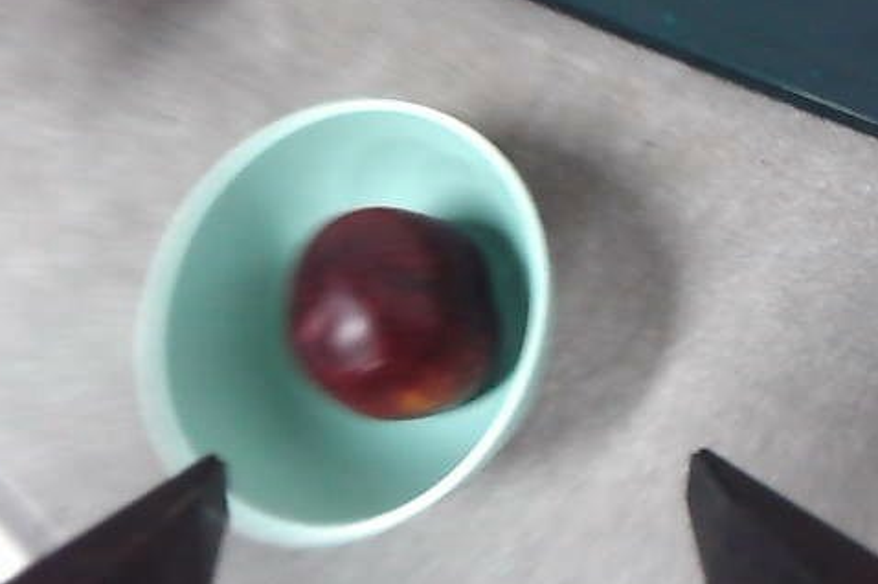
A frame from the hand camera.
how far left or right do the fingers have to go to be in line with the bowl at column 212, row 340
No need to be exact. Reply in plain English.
Best guess: 7 centimetres left.
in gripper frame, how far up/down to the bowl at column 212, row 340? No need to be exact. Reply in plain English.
It's 4 centimetres down.
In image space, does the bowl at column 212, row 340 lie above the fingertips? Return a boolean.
True.
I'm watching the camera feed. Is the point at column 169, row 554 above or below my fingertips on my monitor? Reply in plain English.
In the frame, the point at column 169, row 554 is below the fingertips.
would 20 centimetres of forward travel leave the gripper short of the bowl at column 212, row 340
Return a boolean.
false
